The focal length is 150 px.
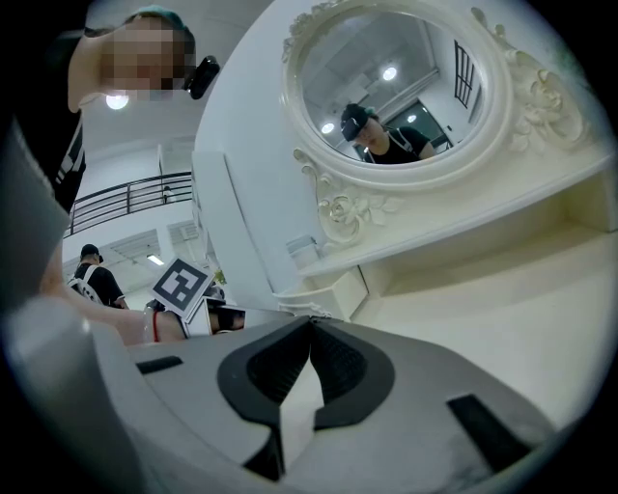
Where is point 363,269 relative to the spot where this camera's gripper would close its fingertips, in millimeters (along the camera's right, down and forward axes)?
(99, -8, 131)

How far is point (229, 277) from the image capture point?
78.4cm

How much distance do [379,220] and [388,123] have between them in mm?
220

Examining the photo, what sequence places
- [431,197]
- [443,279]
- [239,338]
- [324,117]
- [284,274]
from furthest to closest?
[284,274] > [324,117] > [431,197] > [443,279] > [239,338]

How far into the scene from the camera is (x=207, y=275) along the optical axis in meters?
0.152

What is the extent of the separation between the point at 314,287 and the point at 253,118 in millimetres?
854

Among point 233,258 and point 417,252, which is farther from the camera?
point 233,258

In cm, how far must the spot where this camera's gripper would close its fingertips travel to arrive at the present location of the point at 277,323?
2.3

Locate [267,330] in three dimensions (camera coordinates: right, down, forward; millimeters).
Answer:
(-25, 52, 78)

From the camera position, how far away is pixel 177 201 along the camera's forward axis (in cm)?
251.3

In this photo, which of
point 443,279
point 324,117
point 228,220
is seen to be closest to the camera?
point 443,279

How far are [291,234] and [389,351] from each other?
583 millimetres

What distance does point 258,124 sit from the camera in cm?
57.9

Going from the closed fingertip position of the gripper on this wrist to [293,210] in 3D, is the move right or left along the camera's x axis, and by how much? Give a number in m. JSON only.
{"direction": "left", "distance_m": 0.058}

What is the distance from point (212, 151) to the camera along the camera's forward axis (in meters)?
0.933

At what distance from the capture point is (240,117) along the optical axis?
2.227 feet

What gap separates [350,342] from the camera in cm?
6.4

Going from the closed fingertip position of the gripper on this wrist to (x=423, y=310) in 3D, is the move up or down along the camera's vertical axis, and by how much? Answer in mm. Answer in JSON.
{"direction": "down", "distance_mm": 35}

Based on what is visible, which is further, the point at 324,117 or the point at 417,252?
the point at 324,117

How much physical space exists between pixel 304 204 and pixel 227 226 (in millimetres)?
622

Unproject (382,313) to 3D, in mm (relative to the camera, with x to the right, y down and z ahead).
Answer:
(111, 106, 194)

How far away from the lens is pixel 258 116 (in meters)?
0.560

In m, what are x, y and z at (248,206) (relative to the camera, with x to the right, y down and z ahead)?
(-0.379, -0.227, 0.854)

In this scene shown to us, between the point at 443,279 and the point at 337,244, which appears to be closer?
the point at 443,279

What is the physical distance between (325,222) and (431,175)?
0.885ft

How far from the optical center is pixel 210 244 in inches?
42.89

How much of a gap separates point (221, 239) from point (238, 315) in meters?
0.805
